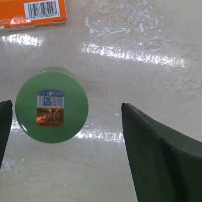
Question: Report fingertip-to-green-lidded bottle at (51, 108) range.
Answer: Around 1.0 cm, I'd say.

